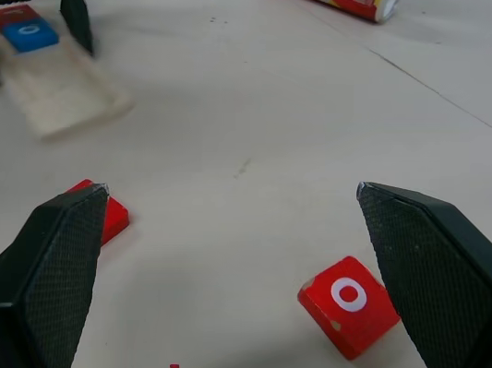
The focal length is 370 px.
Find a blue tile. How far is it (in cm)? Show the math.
Position in the image: (31, 35)
Endpoints: (9, 39), (54, 30)
Size in the image = sqrt((54 - 9)^2 + (39 - 30)^2) = 46 px
Actual size ≈ 3.3 cm
Distance from the camera = focal length * actual size / size in the image = 370 * 3.3 / 46 = 26.5 cm
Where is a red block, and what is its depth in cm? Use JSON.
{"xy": [347, 302], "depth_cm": 13.9}
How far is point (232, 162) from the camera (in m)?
0.199
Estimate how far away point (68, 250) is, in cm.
7.2
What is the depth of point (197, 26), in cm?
31.5
